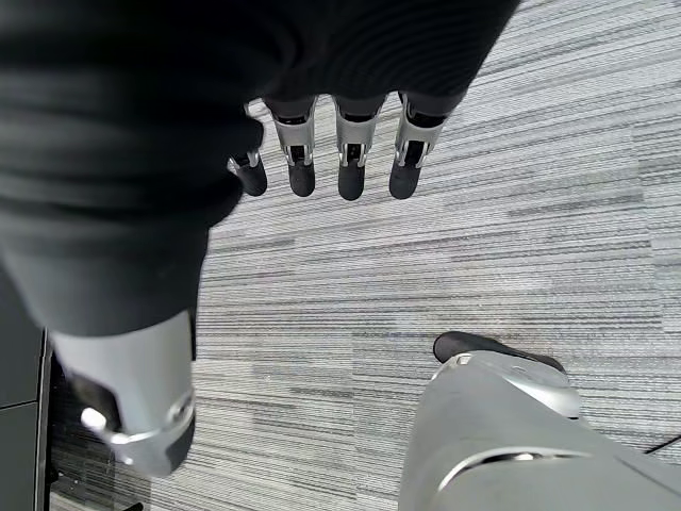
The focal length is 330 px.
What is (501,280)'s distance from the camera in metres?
0.529

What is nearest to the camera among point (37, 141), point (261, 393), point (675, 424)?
point (37, 141)

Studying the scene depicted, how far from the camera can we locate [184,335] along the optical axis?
0.079 metres

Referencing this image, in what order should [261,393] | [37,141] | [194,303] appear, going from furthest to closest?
[261,393] → [194,303] → [37,141]

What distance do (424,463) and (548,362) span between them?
414mm

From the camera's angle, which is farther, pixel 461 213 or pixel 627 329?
pixel 461 213

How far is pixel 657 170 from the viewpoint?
0.461m

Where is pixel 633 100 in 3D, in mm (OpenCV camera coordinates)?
(446, -247, 481)

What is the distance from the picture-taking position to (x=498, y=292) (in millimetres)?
530

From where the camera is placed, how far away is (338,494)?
0.613m

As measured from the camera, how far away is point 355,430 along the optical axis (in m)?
0.608

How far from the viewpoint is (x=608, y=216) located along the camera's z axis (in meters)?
0.481

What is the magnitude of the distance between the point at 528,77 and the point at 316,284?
0.502 m

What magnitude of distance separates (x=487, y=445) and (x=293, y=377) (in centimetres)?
55.4

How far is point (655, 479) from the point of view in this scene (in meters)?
0.124

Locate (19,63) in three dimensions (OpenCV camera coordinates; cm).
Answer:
(-4.1, -2.8, 4.5)

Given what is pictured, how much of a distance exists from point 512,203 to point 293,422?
0.555 meters

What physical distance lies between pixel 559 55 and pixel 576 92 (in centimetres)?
6.9

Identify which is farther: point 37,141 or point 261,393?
point 261,393

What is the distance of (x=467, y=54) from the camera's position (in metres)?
0.084

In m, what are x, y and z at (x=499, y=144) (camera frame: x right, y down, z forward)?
(0.287, -0.209, 0.554)

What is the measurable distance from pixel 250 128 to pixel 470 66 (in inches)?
2.43
